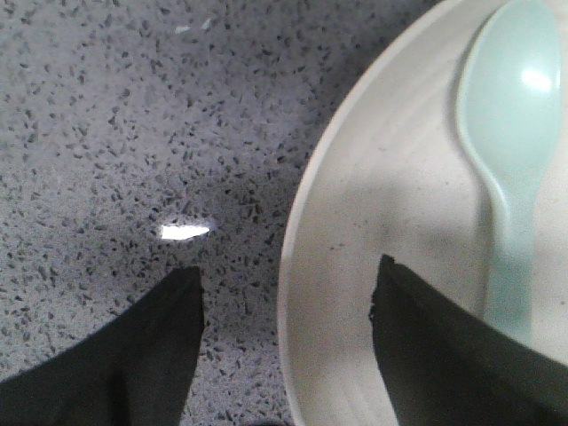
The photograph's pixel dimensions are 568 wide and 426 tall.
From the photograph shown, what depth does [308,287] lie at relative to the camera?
0.144m

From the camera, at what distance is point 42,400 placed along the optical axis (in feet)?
0.200

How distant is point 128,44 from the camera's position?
14.3 centimetres

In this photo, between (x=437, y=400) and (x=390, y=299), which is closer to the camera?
(x=437, y=400)

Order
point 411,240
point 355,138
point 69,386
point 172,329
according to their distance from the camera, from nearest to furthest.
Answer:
1. point 69,386
2. point 172,329
3. point 355,138
4. point 411,240

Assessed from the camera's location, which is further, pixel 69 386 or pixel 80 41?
pixel 80 41

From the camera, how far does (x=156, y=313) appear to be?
0.089 metres

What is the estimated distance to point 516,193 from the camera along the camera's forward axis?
0.441 ft

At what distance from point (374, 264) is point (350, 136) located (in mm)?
48

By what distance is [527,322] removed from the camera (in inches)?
5.50

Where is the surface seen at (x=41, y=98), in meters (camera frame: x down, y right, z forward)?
(-0.032, -0.081, 0.145)

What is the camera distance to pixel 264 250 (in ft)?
0.481

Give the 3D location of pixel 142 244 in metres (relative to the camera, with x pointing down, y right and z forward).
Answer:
(0.017, -0.048, 0.148)

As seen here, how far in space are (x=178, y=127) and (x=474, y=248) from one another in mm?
105

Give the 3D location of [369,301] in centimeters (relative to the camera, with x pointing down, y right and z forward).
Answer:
(3.6, 2.8, 14.6)

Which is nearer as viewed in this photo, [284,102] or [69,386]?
[69,386]

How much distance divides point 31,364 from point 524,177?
17.4cm

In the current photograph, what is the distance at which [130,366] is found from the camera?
0.244ft

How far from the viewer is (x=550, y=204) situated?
0.138m

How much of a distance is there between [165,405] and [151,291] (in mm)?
24

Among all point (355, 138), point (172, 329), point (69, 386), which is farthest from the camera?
point (355, 138)

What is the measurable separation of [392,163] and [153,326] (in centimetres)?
8.7

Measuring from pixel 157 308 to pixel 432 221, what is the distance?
0.092 m
